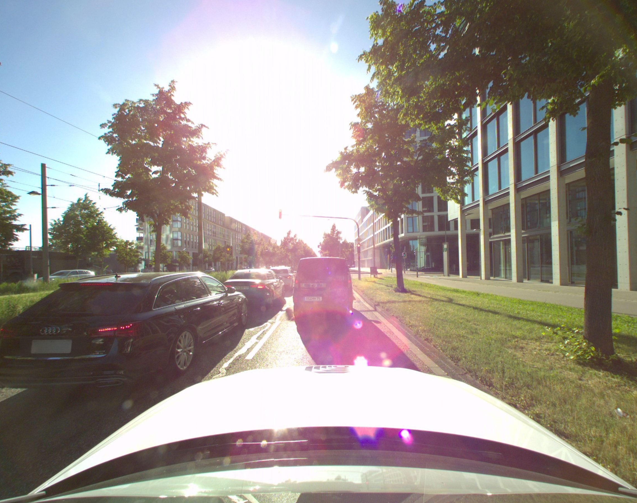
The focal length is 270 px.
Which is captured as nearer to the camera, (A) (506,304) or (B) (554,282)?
(A) (506,304)

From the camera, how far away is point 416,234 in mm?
48531

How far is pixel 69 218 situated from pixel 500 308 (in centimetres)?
4434

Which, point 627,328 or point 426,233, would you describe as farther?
point 426,233

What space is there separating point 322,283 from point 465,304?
16.8ft

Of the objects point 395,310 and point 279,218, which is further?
point 279,218

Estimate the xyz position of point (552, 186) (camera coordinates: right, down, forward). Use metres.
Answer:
(14.80, -4.04, 16.92)

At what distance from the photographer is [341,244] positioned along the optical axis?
66362 mm

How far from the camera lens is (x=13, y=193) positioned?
16.1 meters

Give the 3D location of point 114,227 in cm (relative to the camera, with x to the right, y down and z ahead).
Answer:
(-1840, -212, 2486)

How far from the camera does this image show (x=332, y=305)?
294 inches

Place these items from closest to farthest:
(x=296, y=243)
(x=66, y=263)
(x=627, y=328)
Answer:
(x=627, y=328) < (x=66, y=263) < (x=296, y=243)

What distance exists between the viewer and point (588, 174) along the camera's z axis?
375 cm

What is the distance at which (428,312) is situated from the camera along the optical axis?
7386 millimetres

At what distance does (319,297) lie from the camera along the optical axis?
297 inches

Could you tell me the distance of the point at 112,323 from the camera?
3031mm

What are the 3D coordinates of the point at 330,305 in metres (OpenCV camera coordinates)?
(0.36, 1.50, 7.44)

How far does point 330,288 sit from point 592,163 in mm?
5623

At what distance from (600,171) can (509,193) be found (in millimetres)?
21247

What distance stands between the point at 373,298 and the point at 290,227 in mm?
61374

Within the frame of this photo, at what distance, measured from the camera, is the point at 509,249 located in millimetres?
24016

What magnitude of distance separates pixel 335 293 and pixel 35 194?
2424 centimetres

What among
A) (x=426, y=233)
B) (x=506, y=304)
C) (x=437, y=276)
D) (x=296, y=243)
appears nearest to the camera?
(x=506, y=304)
